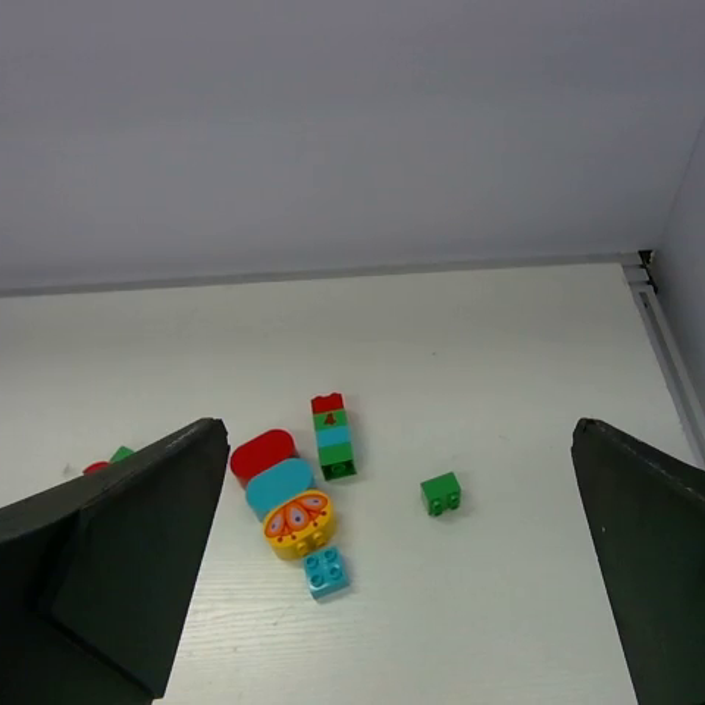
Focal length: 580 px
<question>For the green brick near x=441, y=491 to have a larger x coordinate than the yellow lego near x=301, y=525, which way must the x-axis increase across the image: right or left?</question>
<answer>right</answer>
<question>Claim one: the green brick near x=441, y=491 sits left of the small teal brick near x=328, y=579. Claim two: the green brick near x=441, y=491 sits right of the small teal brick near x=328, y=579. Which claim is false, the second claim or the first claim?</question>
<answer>the first claim</answer>
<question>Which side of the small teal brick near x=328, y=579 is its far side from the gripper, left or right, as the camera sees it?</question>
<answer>left</answer>
